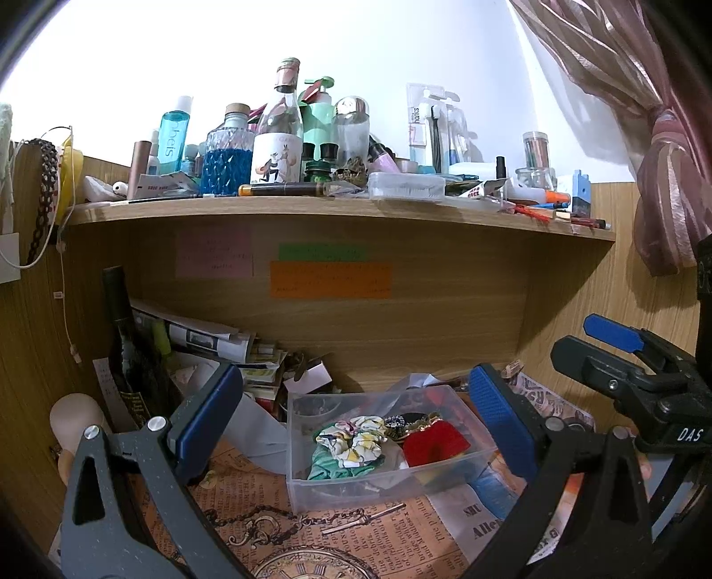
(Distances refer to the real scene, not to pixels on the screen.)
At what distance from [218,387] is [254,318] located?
1.275 feet

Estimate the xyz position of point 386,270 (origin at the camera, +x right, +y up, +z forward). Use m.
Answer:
(0.052, 0.031, 0.467)

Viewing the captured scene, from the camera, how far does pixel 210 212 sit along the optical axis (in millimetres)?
205

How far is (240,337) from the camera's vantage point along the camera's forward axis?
35.1 cm

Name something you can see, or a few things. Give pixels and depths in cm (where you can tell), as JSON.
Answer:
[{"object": "blue bottle", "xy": [172, 135], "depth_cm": 26.1}, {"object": "printed paper", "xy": [482, 519]}, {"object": "sticky notes", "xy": [330, 280], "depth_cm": 45.7}]

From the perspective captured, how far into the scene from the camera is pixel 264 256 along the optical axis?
0.43 meters

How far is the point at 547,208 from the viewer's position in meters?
0.28

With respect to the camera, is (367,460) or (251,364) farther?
(251,364)

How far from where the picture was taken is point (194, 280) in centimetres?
41.7

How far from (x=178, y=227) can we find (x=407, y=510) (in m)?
0.54

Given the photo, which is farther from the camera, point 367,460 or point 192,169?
point 192,169

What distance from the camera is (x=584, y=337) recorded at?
1.160ft

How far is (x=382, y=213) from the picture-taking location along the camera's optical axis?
22.9cm

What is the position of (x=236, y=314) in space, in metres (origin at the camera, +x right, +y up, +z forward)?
(-0.208, -0.046, 0.443)

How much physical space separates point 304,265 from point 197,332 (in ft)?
0.67

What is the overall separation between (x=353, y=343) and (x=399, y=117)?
42.2 centimetres

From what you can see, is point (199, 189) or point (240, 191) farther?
point (199, 189)

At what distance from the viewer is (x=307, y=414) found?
0.39 m
